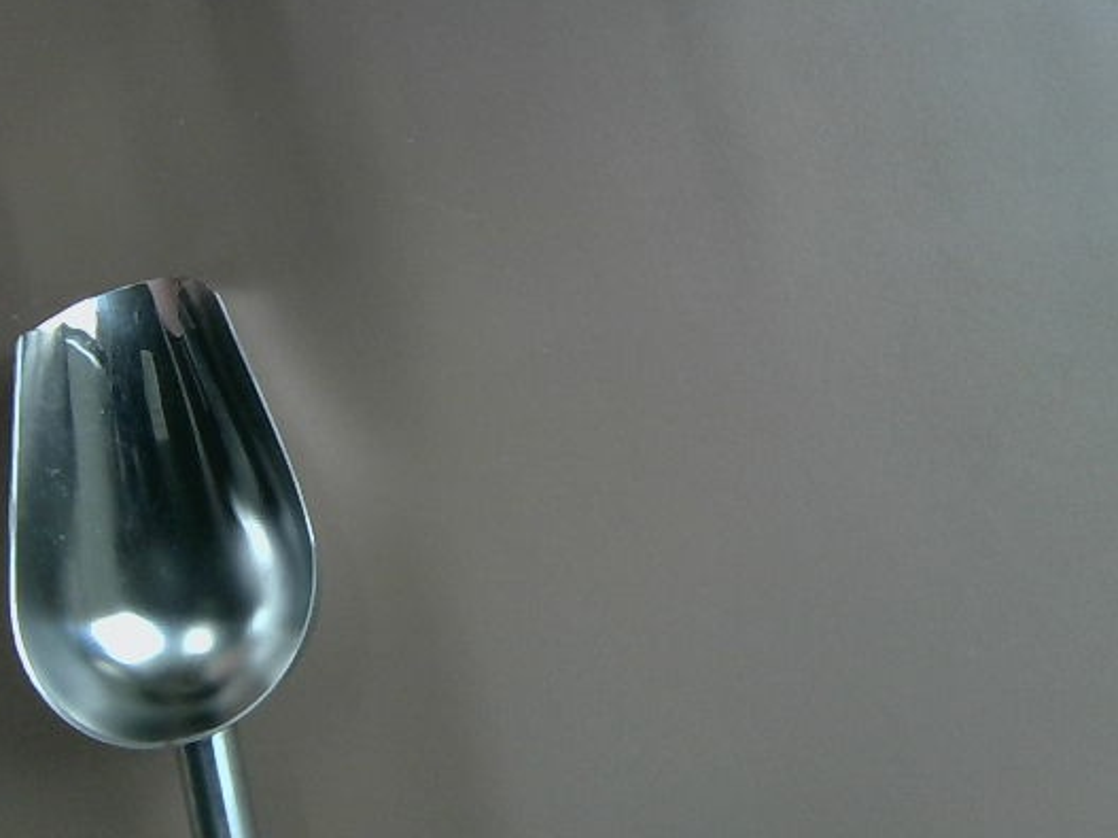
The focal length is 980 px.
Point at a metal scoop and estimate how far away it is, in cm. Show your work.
Pixel: (164, 556)
Edge pixels: (163, 281), (163, 745)
Size in pixels = 745 - 281 = 464 px
Physical size: about 14.8 cm
Distance = focal length * physical size / size in pixels = 980 * 14.8 / 464 = 31.3 cm
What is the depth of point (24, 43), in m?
0.338
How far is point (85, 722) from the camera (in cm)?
29.8
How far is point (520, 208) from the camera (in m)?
0.335
